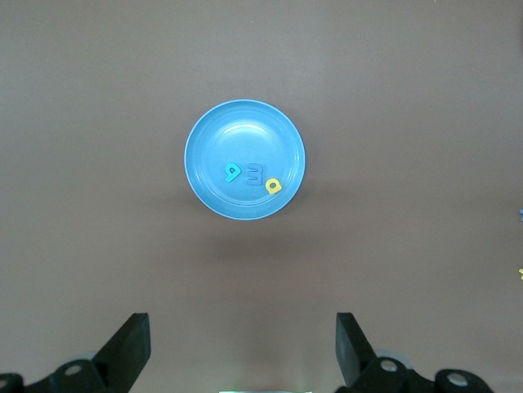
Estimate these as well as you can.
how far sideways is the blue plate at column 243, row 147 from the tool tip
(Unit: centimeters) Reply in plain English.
The arm's lateral step to align the jaws with the blue plate at column 243, row 147 is 2.4 cm to the left.
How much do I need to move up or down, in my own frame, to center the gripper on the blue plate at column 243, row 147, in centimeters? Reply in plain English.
The up/down move of the end effector in its own frame that lines it up with the blue plate at column 243, row 147 is 11.7 cm up.
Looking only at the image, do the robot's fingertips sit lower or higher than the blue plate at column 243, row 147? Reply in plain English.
The robot's fingertips are lower in the image.
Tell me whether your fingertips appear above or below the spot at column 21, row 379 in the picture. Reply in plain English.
In the picture, the fingertips are above the spot at column 21, row 379.
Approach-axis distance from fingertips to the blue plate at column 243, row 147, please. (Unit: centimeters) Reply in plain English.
Looking down the gripper's axis, the fingertips are behind the blue plate at column 243, row 147 by 37.9 cm.
